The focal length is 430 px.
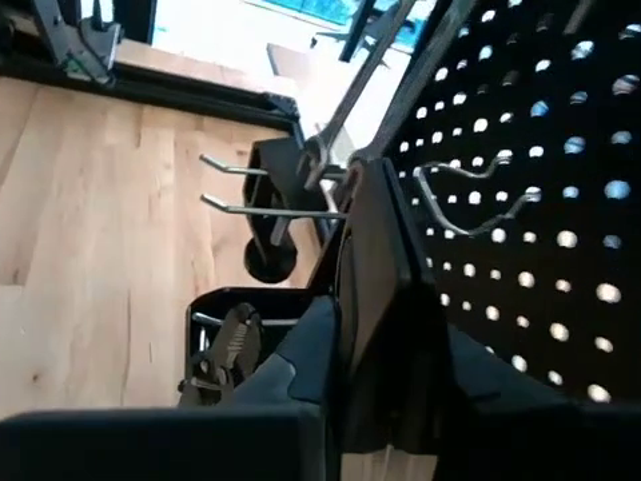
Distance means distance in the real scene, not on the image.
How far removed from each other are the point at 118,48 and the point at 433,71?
649 millimetres

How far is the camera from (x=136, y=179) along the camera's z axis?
1.774 ft

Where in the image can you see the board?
(560, 174)

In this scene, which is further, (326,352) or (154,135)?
(154,135)

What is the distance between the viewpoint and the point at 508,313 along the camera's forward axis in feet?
0.620

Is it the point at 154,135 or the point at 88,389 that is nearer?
the point at 88,389

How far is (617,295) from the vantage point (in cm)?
14.5

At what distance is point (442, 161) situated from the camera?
238mm

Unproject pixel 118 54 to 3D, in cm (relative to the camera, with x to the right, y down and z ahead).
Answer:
(-32.4, -29.8, 69.6)

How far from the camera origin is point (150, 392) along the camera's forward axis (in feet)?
1.236

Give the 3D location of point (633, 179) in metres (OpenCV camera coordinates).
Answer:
(0.105, -0.020, 0.142)

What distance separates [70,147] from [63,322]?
0.827 ft

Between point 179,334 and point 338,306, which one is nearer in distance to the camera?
point 338,306

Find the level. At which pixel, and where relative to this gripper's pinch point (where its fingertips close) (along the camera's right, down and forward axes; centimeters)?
[379,294], offset (-0.2, -0.9, -3.0)

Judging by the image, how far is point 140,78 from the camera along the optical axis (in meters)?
0.670

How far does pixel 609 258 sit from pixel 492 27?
0.414ft

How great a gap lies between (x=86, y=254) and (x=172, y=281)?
9.0 centimetres

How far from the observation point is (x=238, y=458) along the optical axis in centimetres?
3.6

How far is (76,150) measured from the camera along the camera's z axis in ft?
1.769
